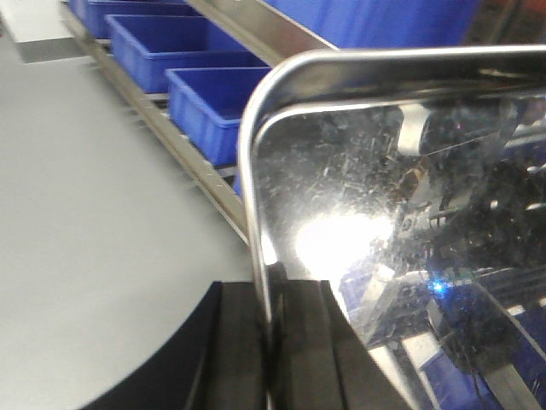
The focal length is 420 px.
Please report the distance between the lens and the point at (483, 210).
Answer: 20.4 cm
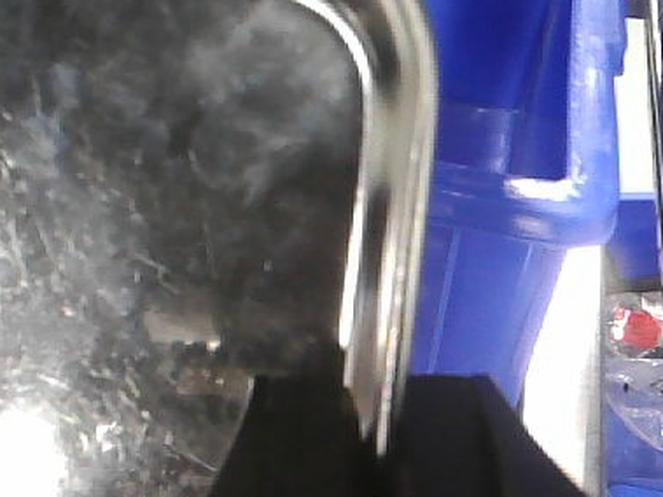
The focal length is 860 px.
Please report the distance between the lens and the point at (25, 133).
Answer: 15.4 cm
